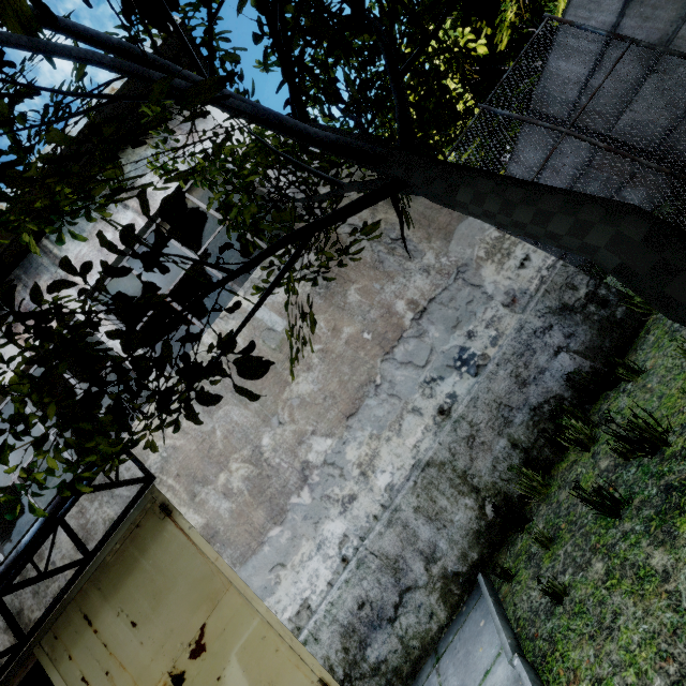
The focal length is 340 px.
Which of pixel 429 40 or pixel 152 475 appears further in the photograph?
pixel 152 475

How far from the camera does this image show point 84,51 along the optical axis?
3.67 feet

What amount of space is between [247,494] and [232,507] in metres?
0.29

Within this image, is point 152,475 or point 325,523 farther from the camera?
point 152,475

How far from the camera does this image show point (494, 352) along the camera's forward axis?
495 cm

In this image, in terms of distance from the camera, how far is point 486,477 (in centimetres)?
457

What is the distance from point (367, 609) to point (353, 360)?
130 inches

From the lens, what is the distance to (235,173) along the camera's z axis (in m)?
4.40

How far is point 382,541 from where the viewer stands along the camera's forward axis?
181 inches

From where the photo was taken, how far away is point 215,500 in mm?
5152

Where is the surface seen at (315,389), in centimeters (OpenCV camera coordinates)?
(-42, 72, 529)

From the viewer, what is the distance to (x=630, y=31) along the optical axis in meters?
5.95

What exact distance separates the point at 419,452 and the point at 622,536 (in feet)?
7.92

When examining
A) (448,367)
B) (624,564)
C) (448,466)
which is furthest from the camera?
(448,367)

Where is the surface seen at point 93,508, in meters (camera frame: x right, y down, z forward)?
(-3.98, 2.64, 5.47)

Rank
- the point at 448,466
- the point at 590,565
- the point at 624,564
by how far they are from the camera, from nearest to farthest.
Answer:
the point at 624,564
the point at 590,565
the point at 448,466

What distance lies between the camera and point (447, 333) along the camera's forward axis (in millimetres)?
5133

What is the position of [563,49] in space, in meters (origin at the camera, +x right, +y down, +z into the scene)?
(4.35, -5.79, 6.78)

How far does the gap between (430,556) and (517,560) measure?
1.10 metres

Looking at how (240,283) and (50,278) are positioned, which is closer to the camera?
(50,278)

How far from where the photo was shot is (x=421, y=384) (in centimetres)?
502

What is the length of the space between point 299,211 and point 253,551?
18.4 feet

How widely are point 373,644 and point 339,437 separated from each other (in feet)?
8.40
